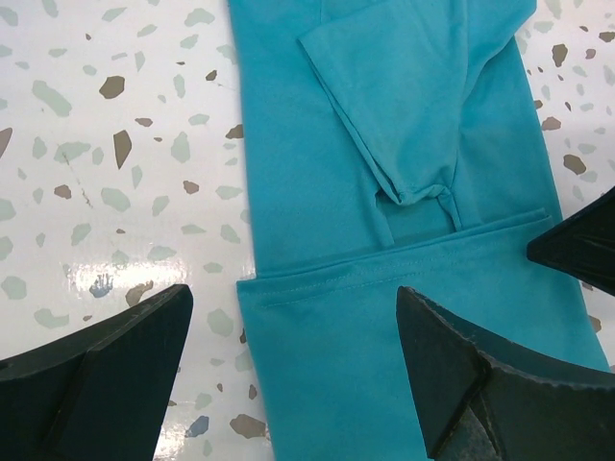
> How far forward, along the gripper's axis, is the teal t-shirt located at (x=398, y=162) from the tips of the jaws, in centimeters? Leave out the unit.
12.8
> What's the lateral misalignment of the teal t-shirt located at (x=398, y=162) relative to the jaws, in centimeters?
6.8 right
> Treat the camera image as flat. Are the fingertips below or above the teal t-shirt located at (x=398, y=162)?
below
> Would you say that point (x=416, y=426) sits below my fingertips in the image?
yes
